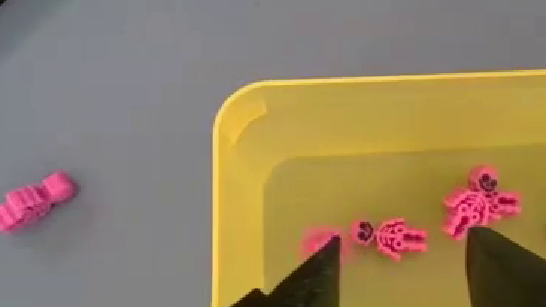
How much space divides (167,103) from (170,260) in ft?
0.261

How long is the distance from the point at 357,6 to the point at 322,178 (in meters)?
0.101

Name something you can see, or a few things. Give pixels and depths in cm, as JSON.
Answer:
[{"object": "yellow tray", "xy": [239, 139], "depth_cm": 19.2}, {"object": "pink trinket", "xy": [32, 204], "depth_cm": 23.2}]

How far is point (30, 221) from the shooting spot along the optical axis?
9.48 inches

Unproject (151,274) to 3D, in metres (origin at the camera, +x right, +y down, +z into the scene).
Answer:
(-0.054, 0.055, 0.228)

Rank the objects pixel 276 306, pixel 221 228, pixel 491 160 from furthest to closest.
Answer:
pixel 491 160, pixel 221 228, pixel 276 306

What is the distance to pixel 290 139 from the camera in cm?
21.8

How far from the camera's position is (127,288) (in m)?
0.227

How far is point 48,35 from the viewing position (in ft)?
0.918

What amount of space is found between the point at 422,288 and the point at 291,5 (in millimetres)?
164

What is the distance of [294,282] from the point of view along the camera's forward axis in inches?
3.02

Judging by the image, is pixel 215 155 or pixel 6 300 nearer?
pixel 215 155

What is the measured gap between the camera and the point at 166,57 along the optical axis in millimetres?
267

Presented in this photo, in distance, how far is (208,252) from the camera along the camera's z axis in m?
0.228

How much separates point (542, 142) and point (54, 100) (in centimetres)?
24.6

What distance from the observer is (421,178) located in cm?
22.3

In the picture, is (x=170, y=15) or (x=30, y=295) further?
(x=170, y=15)

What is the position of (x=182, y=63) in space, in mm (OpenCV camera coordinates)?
(-46, -47, 264)
